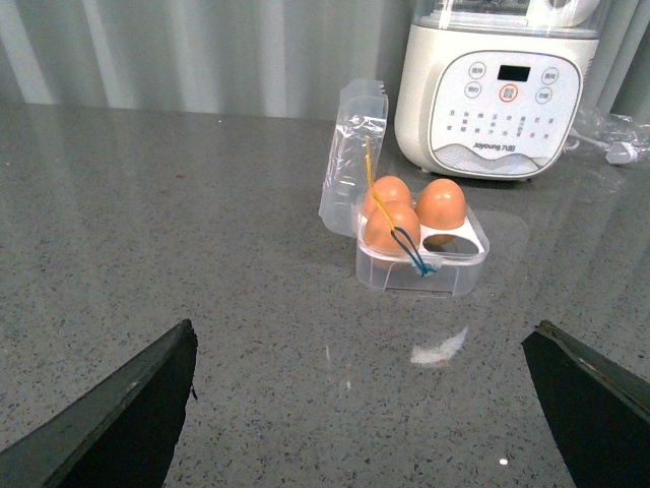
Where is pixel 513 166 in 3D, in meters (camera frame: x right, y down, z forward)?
(0.218, -0.097, 0.465)

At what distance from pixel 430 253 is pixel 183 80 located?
61.2cm

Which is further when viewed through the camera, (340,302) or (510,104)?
(510,104)

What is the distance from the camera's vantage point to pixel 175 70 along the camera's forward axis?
27.81 inches

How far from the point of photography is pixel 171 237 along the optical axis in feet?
1.213

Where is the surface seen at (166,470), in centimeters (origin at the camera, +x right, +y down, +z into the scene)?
(-3.4, 4.7, 8.6)

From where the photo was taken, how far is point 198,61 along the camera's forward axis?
696mm

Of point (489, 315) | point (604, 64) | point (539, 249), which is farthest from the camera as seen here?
point (604, 64)

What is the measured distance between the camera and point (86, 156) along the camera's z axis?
0.532 metres

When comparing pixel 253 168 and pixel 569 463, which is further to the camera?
pixel 253 168

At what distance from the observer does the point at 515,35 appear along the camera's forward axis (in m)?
0.407

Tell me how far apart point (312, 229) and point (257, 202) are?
0.081m

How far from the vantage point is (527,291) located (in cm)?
32.5

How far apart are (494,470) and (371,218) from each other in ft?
0.588

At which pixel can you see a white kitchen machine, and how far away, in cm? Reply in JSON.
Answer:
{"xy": [498, 92], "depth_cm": 42.8}

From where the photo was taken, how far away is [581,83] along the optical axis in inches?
16.51

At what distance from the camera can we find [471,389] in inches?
9.46

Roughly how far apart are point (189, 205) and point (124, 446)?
14.91 inches
